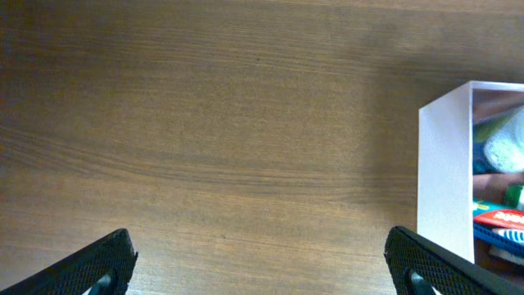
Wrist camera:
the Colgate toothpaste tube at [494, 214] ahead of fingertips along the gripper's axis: 6.3 inches
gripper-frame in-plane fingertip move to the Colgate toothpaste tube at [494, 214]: right: 10.1 inches, then down: 4.8 inches
